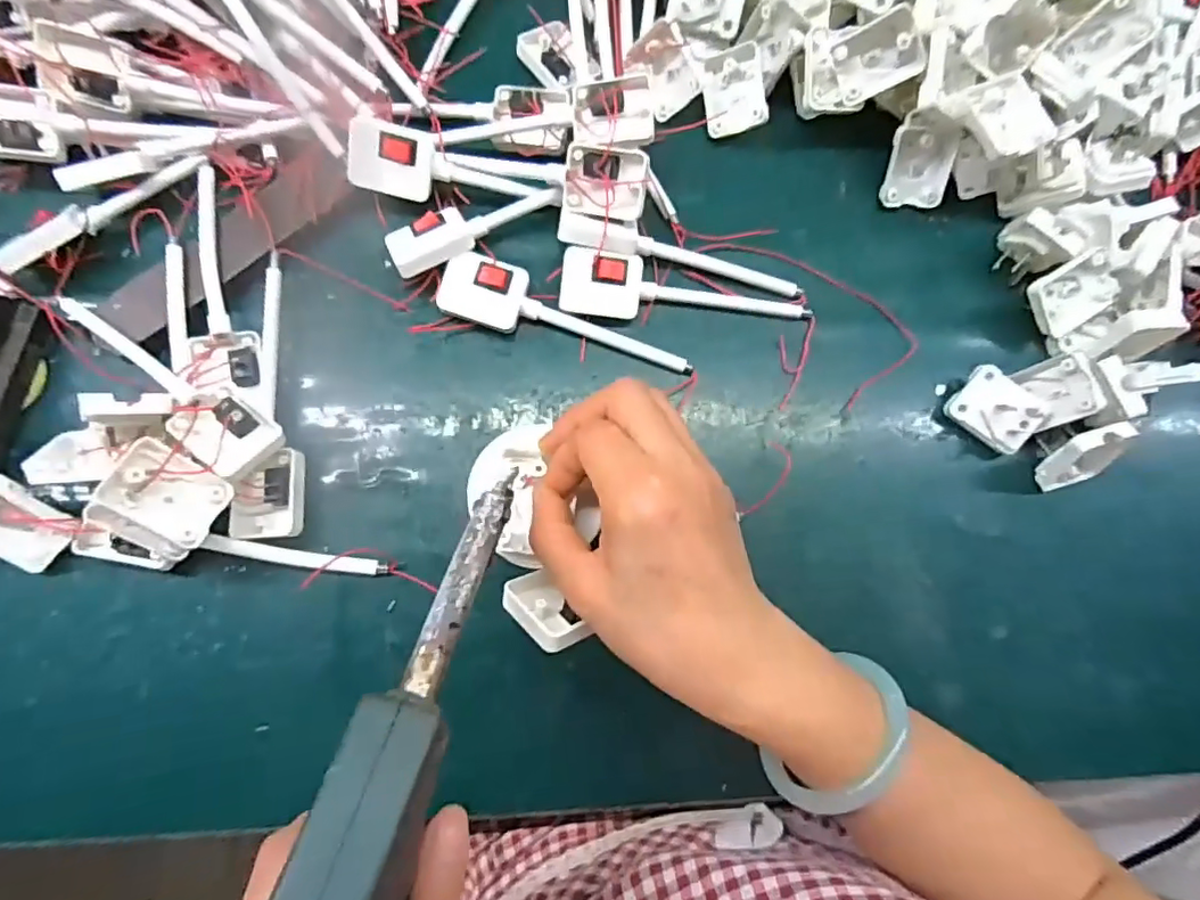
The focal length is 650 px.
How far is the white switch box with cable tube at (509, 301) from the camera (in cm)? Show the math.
Endpoints: (438, 282), (691, 365)
Real span ≈ 15.9 cm
Apparent span = √((691 - 438)² + (365 - 282)²) = 266 px
Distance = focal length · real span / apparent span = 650 · 15.9 / 266 = 38.9 cm
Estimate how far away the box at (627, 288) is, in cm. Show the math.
Endpoints: (560, 278), (811, 316)
Real span ≈ 15.4 cm
Apparent span = √((811 - 560)² + (316 - 278)²) = 254 px
Distance = focal length · real span / apparent span = 650 · 15.4 / 254 = 39.4 cm
